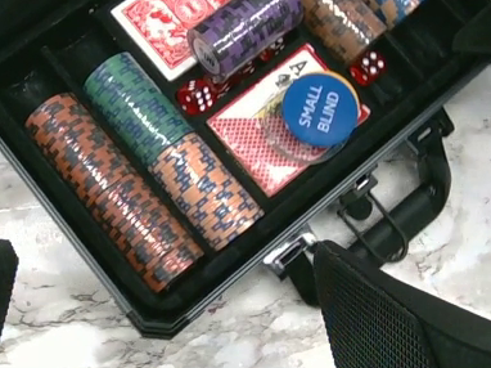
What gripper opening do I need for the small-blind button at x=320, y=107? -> Best guess: 4.8 centimetres.
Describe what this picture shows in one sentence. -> An open black case holding poker chips, playing cards, red dice and a blue small-blind button sits on a white marbled surface, with dark gripper parts at the edges of the view.
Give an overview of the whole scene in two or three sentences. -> A black poker case with a metallic edge lies open on a white marble-patterned surface, with its handle and latches toward the lower right. Inside are rows of orange, green, purple and brown chips, along with red dice, packs of cards and a round blue button lettered in white. Dark parts that appear to belong to the gripper show at the edges of the image.
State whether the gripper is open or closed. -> It looks open.
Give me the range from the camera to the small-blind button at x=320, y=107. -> It's about 31.7 centimetres away.
